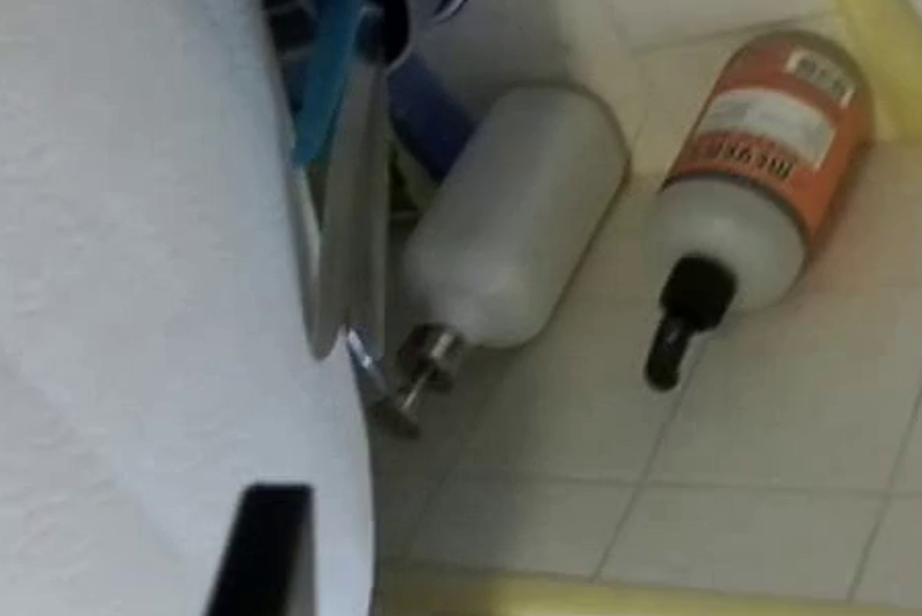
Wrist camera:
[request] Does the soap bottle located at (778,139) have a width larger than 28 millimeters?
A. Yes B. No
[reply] A
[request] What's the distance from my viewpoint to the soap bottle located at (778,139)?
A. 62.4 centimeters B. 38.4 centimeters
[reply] A
